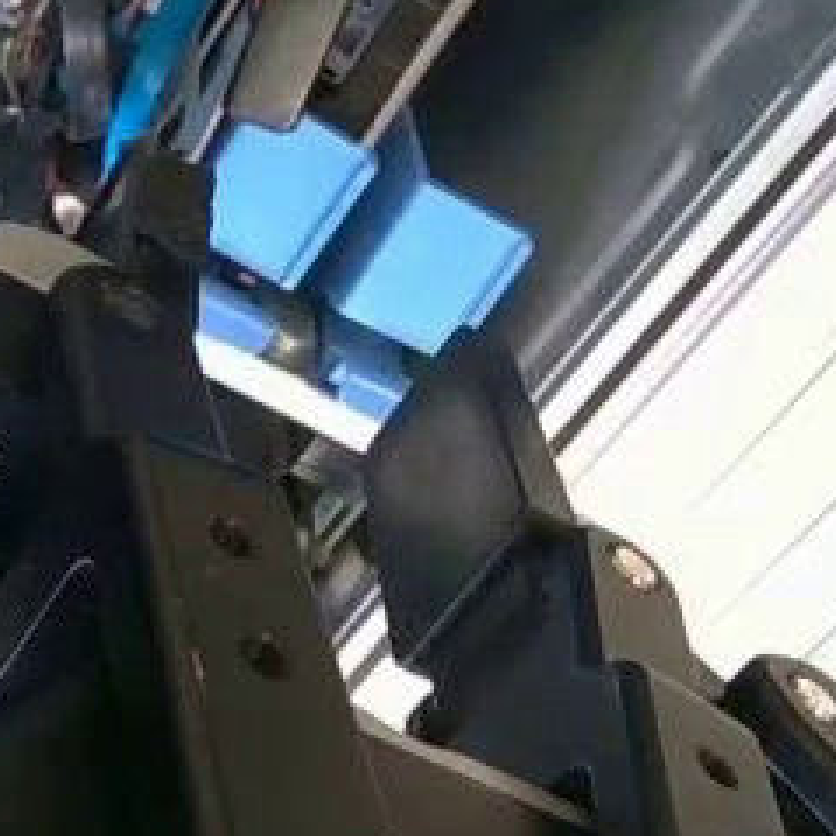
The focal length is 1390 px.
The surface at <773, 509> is zero centimetres above the table.
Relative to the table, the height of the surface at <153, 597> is twenty-eight centimetres.
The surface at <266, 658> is twenty-eight centimetres above the table.
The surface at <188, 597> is twenty-eight centimetres above the table.
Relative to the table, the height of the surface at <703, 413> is zero centimetres.
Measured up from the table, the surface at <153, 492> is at twenty-seven centimetres.
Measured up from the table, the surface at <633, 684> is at twenty-seven centimetres.
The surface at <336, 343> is fifteen centimetres above the table.
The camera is thirty-four centimetres above the table.
